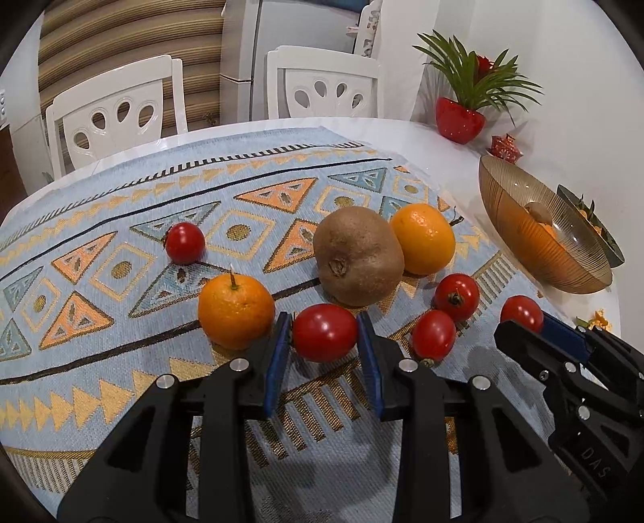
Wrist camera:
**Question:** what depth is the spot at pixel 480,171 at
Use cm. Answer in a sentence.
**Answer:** Along the camera's viewing axis, the spot at pixel 480,171 is 25.5 cm out.

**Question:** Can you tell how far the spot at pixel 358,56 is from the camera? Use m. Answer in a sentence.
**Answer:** The camera sees the spot at pixel 358,56 at a depth of 0.518 m.

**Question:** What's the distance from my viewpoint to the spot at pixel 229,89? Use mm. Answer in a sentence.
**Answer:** The distance between the lens and the spot at pixel 229,89 is 933 mm.

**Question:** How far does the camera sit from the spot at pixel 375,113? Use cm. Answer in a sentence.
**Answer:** The depth of the spot at pixel 375,113 is 65.5 cm.

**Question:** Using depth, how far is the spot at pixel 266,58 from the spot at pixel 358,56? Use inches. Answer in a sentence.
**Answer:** From the spot at pixel 266,58 to the spot at pixel 358,56 it is 10.5 in.

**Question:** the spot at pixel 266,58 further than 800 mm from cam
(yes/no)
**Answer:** No.

